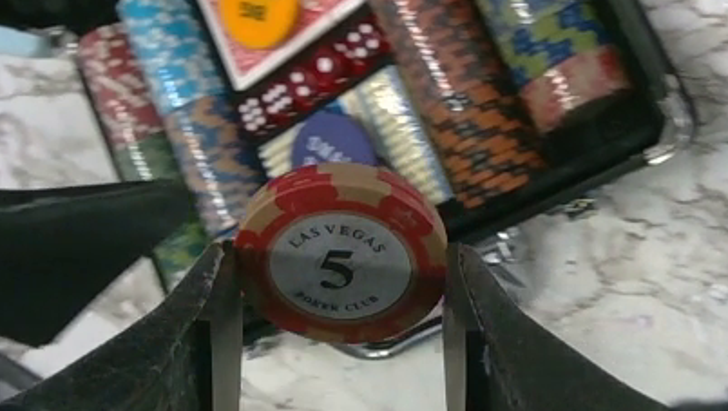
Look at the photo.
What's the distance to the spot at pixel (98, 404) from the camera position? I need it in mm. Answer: 77 mm
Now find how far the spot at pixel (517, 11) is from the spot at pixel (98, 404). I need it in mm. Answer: 243 mm
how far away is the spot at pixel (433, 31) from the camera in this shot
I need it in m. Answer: 0.311 m
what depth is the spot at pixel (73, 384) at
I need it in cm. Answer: 8.4 cm
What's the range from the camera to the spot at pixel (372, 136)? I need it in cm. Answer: 35.6 cm
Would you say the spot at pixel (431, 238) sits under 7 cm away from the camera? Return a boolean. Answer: False
